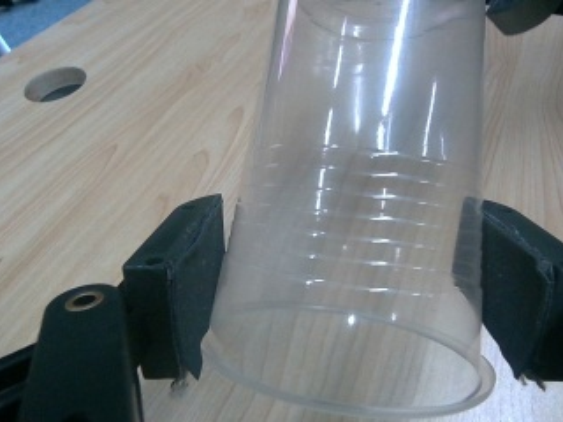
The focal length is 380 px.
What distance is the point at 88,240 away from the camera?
0.740 ft

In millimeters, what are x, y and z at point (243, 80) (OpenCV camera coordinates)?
(-30, -105, 310)

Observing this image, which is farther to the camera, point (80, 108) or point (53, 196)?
point (80, 108)

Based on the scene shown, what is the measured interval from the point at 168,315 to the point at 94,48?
1.215 ft

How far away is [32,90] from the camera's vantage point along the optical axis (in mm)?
337

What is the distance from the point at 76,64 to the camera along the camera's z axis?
1.144ft

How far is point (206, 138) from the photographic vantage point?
27.0cm

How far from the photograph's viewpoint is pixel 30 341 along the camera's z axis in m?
0.191

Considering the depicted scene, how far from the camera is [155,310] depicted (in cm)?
7.2

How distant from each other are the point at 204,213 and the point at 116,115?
0.241m

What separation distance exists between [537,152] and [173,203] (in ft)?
0.754

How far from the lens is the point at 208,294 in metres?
0.089

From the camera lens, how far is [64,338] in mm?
62

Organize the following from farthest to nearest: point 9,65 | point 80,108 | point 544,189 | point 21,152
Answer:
point 9,65 → point 80,108 → point 21,152 → point 544,189

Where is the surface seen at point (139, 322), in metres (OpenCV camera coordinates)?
(-0.026, 0.021, 0.073)

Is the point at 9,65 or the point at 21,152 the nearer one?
the point at 21,152

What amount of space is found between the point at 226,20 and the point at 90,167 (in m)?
0.207
